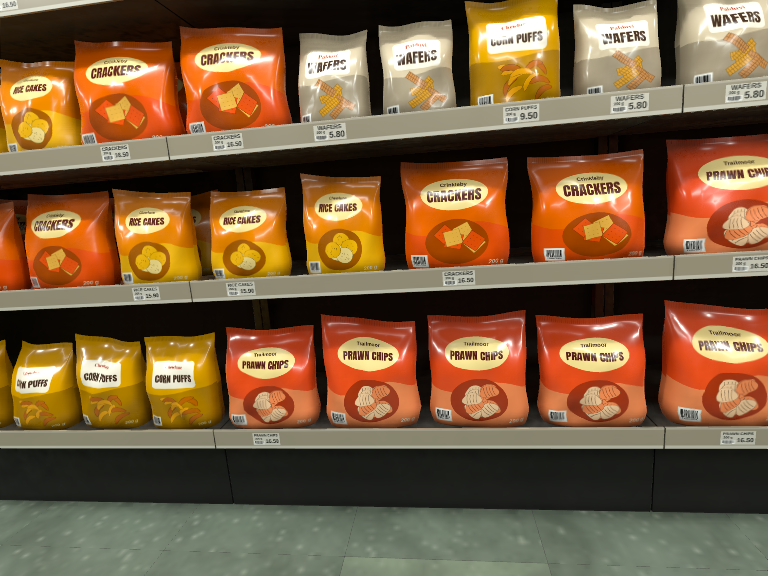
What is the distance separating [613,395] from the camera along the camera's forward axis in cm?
97.5

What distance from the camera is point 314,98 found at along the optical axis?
36.55 inches

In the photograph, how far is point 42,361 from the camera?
1196 millimetres

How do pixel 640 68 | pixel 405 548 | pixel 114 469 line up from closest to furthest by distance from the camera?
pixel 640 68, pixel 405 548, pixel 114 469

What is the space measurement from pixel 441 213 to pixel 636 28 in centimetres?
50.6

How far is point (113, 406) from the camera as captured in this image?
1.142 metres

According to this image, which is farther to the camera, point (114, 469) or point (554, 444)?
point (114, 469)

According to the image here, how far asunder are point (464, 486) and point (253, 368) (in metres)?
0.595

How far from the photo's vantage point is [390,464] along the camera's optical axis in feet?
3.583

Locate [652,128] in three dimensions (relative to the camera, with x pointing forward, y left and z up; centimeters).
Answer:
(110.2, -67.2, 39.9)

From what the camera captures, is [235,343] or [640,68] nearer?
[640,68]

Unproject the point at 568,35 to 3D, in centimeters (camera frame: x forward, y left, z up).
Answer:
(117.6, -49.3, 67.5)

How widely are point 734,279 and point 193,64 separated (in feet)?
4.957

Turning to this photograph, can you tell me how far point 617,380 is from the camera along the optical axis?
973 mm

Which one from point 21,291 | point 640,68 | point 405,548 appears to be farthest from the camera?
point 21,291

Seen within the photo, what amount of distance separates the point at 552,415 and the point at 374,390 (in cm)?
41.4

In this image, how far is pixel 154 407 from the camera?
3.705 ft

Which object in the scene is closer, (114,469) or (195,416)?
(195,416)

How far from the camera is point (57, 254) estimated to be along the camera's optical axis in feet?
3.525

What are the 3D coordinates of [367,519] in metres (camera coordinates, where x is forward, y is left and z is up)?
(1.080, 0.041, -0.568)

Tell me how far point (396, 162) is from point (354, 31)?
0.360 metres

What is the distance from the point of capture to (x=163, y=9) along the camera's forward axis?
3.225 ft

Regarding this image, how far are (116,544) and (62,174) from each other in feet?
3.088
